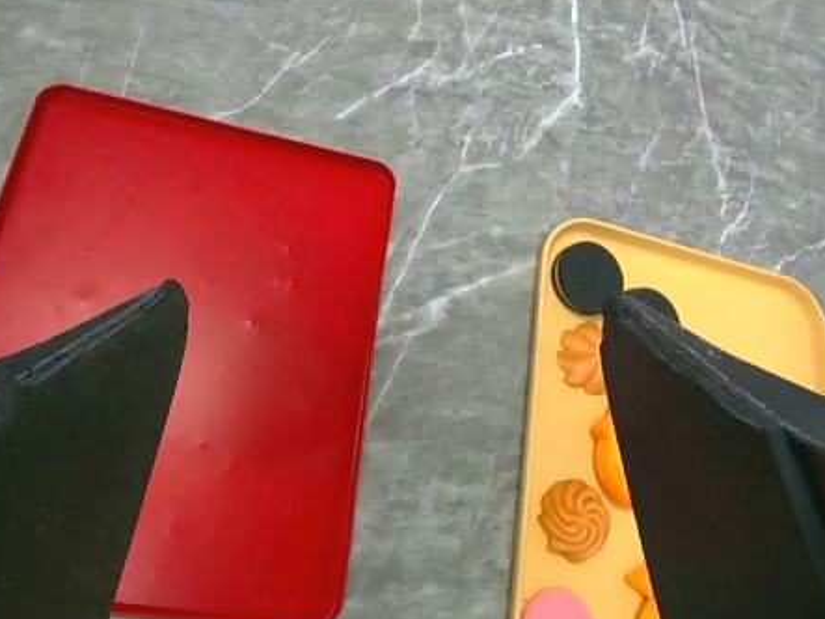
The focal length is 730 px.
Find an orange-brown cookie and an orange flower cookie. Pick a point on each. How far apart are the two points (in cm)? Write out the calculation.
Orange-brown cookie: pixel (602, 468), depth ≈ 41.1 cm
Orange flower cookie: pixel (574, 513), depth ≈ 39.0 cm
Gap across the image ≈ 2.6 cm
Depth gap = 41.1 - 39.0 = 2.1 cm
Straight-line distance = √(gap across the image² + depth gap²) = √(2.6² + 2.1²) = 3.3 cm
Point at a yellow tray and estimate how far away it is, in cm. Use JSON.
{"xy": [747, 310], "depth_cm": 49.3}
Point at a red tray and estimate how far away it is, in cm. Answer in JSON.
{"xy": [127, 196], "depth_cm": 38.6}
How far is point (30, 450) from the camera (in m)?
0.09
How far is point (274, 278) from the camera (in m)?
0.40
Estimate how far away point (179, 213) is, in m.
0.39
